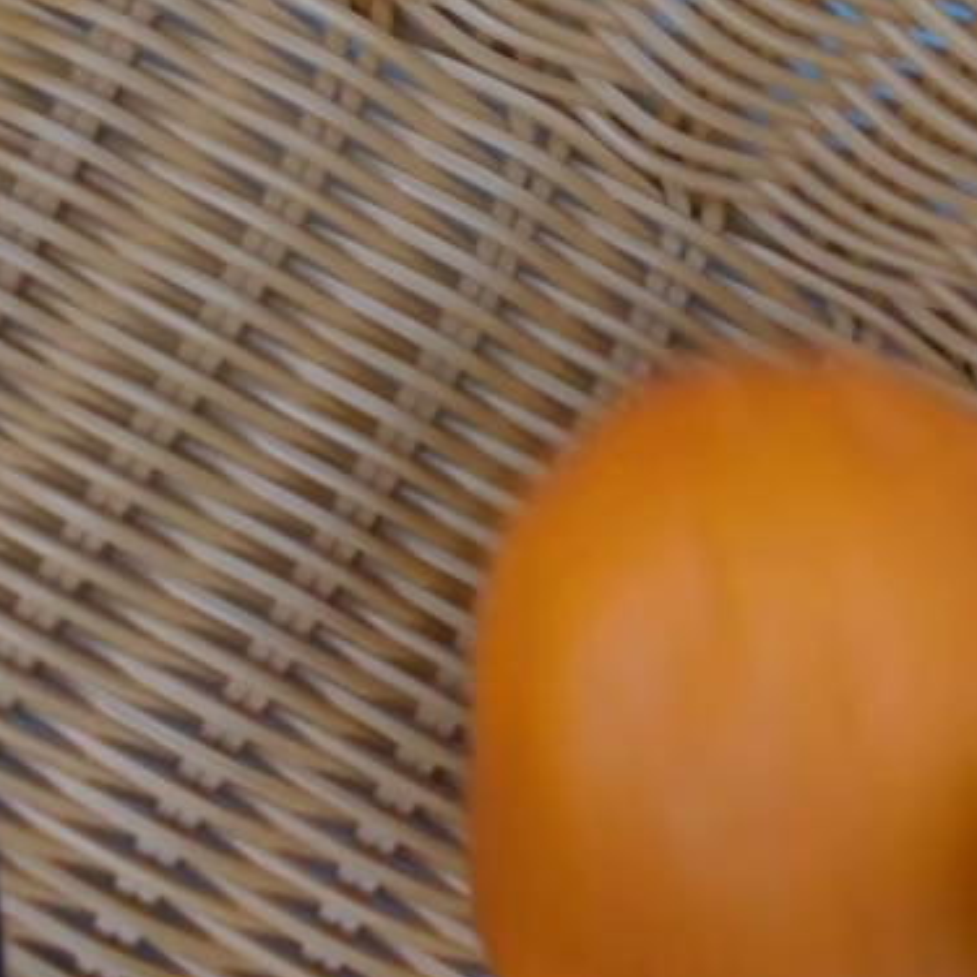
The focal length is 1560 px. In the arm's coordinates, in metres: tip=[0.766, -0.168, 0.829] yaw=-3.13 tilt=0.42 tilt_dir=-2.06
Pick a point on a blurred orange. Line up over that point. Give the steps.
Blurred orange: pixel (790, 696)
Going straight down, the gripper lands at: (439, 739)
Gap right in the picture ≈ 0.025 m
Gap up in the picture ≈ 0.008 m
Picture right, in the arm's axes = (cos(yaw), sin(yaw)) = (cos(-3.13), sin(-3.13)) = (-1.000, -0.012)
Picture up, in the arm's axes = (-sin(yaw), cos(yaw)) = (0.012, -1.000)
Move = gap right × picture right + gap up × picture up = 0.025 × (-1.000, -0.012) + 0.008 × (0.012, -1.000) = (-0.025, -0.008) m
Goal = tip + move = (0.766, -0.168) + (-0.025, -0.008) = (0.741, -0.176) m
Length of the move = √((-0.025)² + (-0.008)²) = 0.026 m
Lined up already (within 0.02 m)? 0.026 ≥ 0.02, so no
